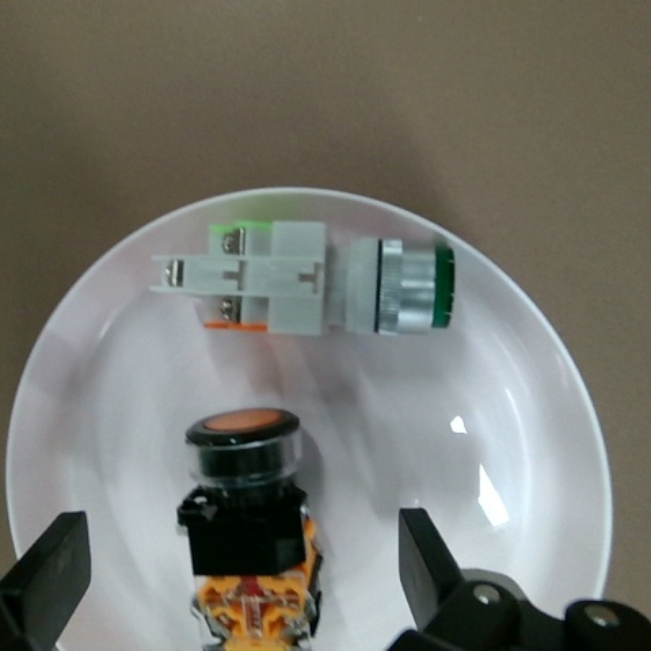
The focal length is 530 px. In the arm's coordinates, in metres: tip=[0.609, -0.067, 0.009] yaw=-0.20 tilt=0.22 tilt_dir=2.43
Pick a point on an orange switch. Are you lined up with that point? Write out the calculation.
Orange switch: pixel (244, 516)
Spot straight below the gripper: (244, 518)
Error right in the image ≈ 0.004 m
Error up in the image ≈ 0.006 m
Image right, in the arm's axes = (cos(yaw), sin(yaw)) = (cos(-0.20), sin(-0.20)) = (0.980, -0.199)
Image up, in the arm's axes = (-sin(yaw), cos(yaw)) = (0.199, 0.980)
Move = error right × image right + error up × image up = 0.004 × (0.980, -0.199) + 0.006 × (0.199, 0.980) = (0.005, 0.005) m
New position = tip + move = (0.609, -0.067) + (0.005, 0.005) = (0.614, -0.062) m
Distance to move = √(0.005² + 0.005²) = 0.007 m
Lined up (within 0.02 m)? 0.007 < 0.02, so yes
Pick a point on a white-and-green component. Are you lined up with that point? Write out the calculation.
White-and-green component: pixel (303, 278)
Spot straight below the gripper: (244, 518)
Error right in the image ≈ 0.022 m
Error up in the image ≈ 0.072 m
Image right, in the arm's axes = (cos(yaw), sin(yaw)) = (cos(-0.20), sin(-0.20)) = (0.980, -0.199)
Image up, in the arm's axes = (-sin(yaw), cos(yaw)) = (0.199, 0.980)
Move = error right × image right + error up × image up = 0.022 × (0.980, -0.199) + 0.072 × (0.199, 0.980) = (0.036, 0.066) m
New position = tip + move = (0.609, -0.067) + (0.036, 0.066) = (0.645, -0.001) m
Distance to move = √(0.036² + 0.066²) = 0.075 m
Lined up (within 0.02 m)? 0.075 ≥ 0.02, so no
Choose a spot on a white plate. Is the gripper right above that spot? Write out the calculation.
White plate: pixel (492, 448)
Spot straight below the gripper: (244, 518)
Error right in the image ≈ 0.076 m
Error up in the image ≈ 0.022 m
Image right, in the arm's axes = (cos(yaw), sin(yaw)) = (cos(-0.20), sin(-0.20)) = (0.980, -0.199)
Image up, in the arm's axes = (-sin(yaw), cos(yaw)) = (0.199, 0.980)
Move = error right × image right + error up × image up = 0.076 × (0.980, -0.199) + 0.022 × (0.199, 0.980) = (0.079, 0.006) m
New position = tip + move = (0.609, -0.067) + (0.079, 0.006) = (0.688, -0.061) m
Distance to move = √(0.079² + 0.006²) = 0.079 m
Lined up (within 0.02 m)? 0.079 ≥ 0.02, so no
